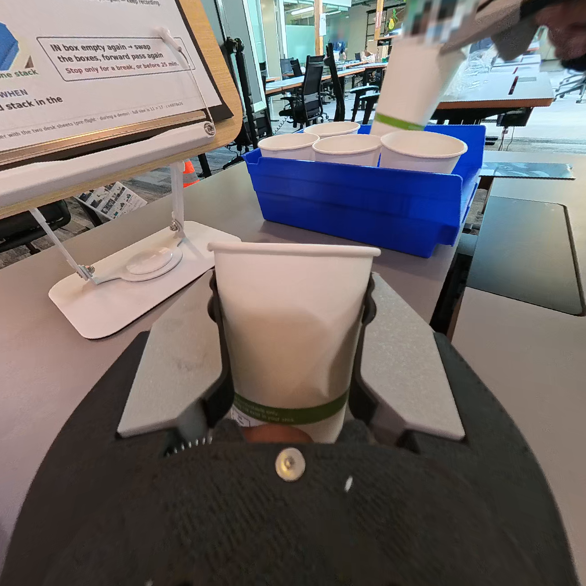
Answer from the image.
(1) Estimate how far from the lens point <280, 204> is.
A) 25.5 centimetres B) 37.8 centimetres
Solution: B
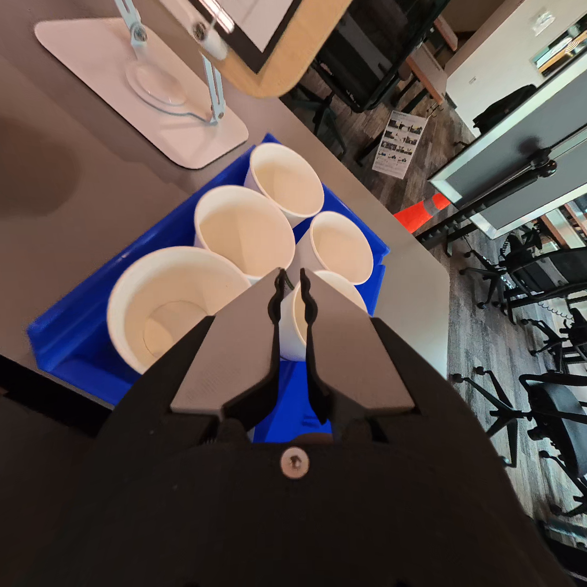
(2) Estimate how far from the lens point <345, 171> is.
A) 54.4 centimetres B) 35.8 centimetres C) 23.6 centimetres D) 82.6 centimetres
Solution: A
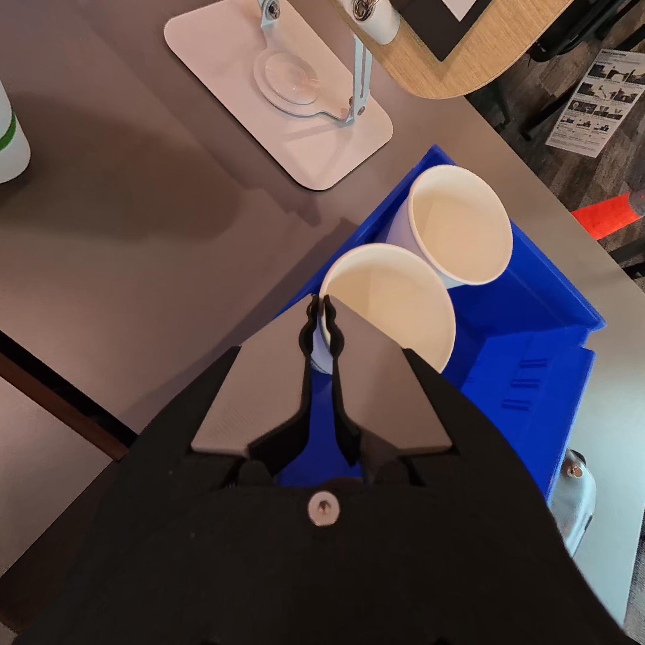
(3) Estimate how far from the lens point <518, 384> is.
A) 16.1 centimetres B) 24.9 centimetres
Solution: B
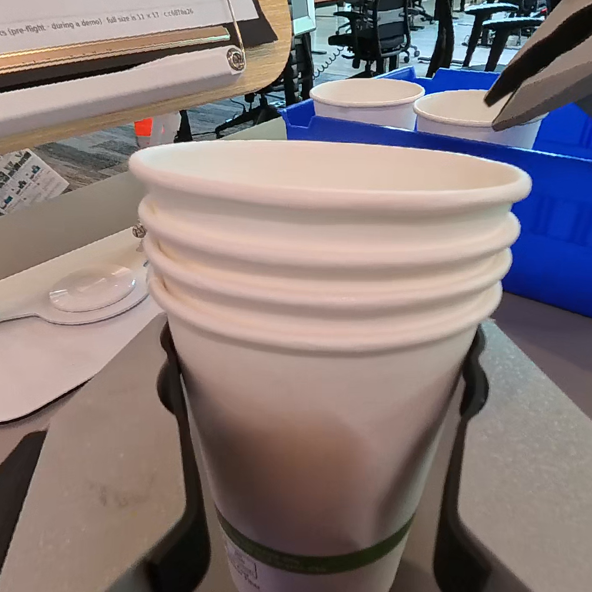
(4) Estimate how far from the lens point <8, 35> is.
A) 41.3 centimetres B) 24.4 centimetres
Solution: B
